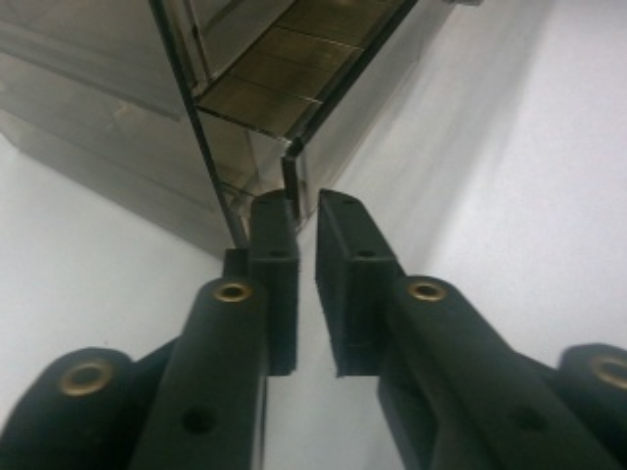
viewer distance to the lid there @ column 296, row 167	10 cm
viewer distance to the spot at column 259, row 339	6 cm
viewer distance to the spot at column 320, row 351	13 cm
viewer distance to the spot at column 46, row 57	10 cm
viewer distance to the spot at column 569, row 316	14 cm
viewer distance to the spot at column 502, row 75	20 cm
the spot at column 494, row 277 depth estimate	14 cm
